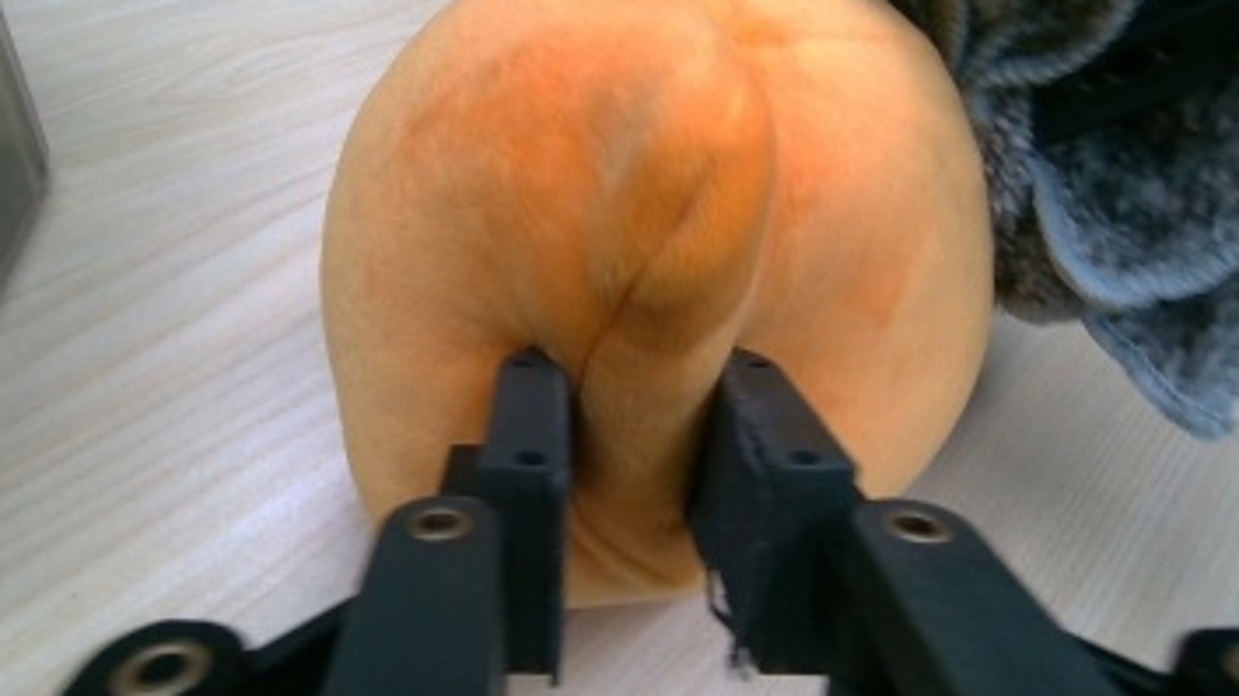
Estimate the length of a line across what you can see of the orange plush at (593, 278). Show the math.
True size ≈ 9.7 cm
Edges: (323, 278), (988, 278)
Apparent size = 988 − 323 = 665 px
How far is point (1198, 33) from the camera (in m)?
0.117
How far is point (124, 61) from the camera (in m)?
0.252
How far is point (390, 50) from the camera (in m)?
0.279
